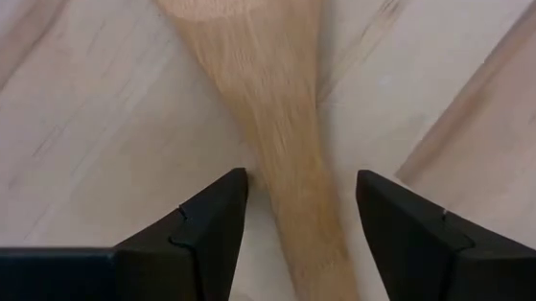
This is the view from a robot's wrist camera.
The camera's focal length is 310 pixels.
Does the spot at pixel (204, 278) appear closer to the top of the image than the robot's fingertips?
no
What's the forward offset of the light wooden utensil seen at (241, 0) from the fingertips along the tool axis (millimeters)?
10
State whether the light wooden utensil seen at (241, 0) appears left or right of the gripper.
left
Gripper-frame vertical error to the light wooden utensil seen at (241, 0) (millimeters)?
61 up
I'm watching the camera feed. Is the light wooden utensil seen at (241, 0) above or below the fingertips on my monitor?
above
